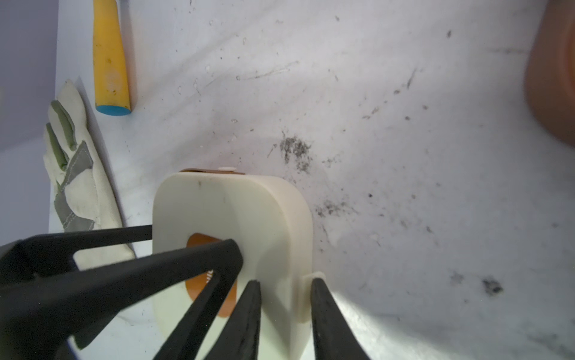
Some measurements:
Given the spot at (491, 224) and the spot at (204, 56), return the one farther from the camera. The spot at (204, 56)
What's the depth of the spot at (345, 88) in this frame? Approx. 10.1 cm
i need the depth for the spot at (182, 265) Approx. 7.5 cm
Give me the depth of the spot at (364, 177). Approx. 9.7 cm
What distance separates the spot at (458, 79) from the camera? Approx. 8.1 cm
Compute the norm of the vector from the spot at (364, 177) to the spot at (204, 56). Approx. 13.6 cm
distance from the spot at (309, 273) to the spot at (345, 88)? Approx. 8.8 cm
